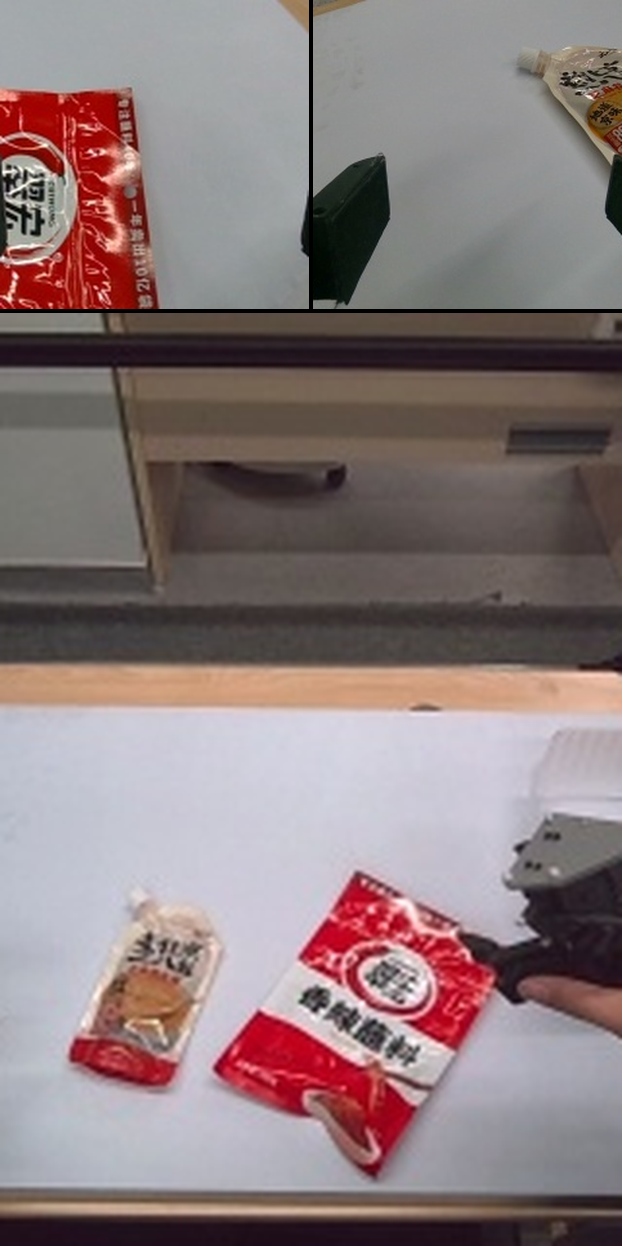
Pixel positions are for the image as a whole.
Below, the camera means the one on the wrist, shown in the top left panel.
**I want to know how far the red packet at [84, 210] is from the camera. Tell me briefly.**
Looks like 256 mm.

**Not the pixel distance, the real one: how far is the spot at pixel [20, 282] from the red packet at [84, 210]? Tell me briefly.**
About 56 mm.

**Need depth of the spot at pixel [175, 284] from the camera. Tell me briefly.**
The depth is 266 mm.

